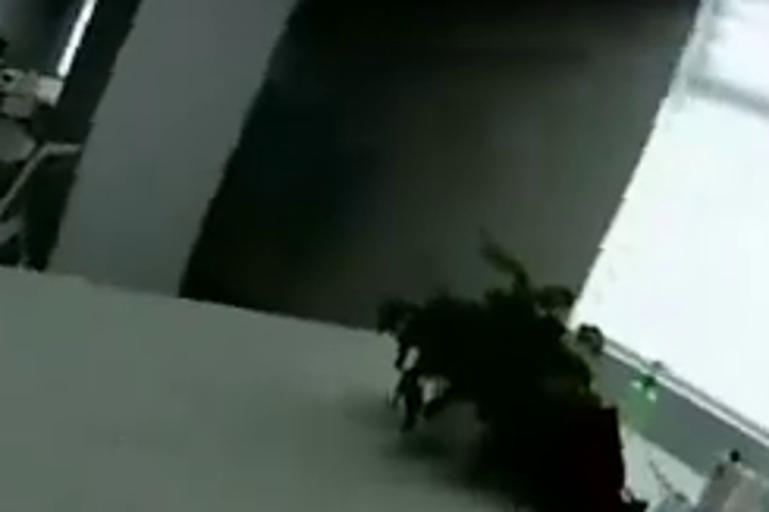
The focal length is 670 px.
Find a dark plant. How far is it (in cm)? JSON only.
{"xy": [503, 350], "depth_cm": 101.6}
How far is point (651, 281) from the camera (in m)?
2.384
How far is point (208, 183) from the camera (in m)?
3.096
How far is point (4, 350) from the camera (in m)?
0.810
